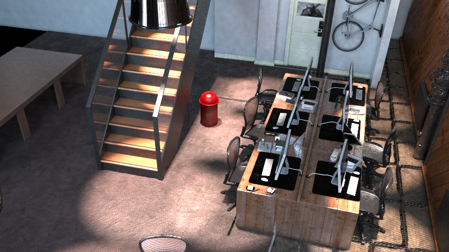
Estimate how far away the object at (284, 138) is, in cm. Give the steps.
Opposite edges: (278, 135), (294, 141)
Actual span ≈ 30.1 cm
Apparent span = √((294 − 278)² + (141 − 135)²) = 17 px
Focal length ≈ 450 px
Distance from the camera = focal length × actual span / apparent span = 450 × 30.1 / 17 = 796.8 cm
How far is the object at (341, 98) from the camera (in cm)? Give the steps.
Opposite edges: (348, 91), (335, 108)
Actual span ≈ 41.1 cm
Apparent span = √((348 − 335)² + (108 − 91)²) = 21 px
Distance from the camera = focal length × actual span / apparent span = 450 × 41.1 / 21 = 880.7 cm
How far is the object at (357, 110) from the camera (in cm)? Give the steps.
Opposite edges: (348, 108), (365, 110)
Actual span ≈ 32.8 cm
Apparent span = √((365 − 348)² + (110 − 108)²) = 17 px
Distance from the camera = focal length × actual span / apparent span = 450 × 32.8 / 17 = 868.2 cm
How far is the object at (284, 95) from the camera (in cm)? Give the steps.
Opposite edges: (276, 93), (293, 97)
Actual span ≈ 33.9 cm
Apparent span = √((293 − 276)² + (97 − 93)²) = 17 px
Distance from the camera = focal length × actual span / apparent span = 450 × 33.9 / 17 = 897.4 cm
